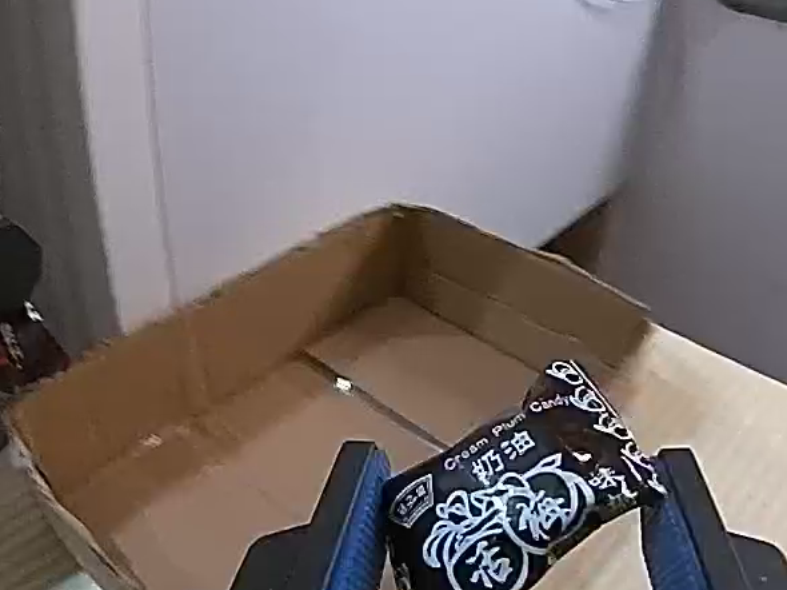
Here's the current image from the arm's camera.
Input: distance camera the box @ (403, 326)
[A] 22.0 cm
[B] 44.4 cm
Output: [B] 44.4 cm
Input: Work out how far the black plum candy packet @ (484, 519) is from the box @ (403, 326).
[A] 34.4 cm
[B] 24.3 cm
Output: [A] 34.4 cm
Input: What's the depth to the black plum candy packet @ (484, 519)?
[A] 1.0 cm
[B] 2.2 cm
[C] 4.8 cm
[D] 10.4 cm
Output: [D] 10.4 cm
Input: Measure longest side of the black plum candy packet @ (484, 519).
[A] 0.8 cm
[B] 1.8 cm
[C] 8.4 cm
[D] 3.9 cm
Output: [D] 3.9 cm
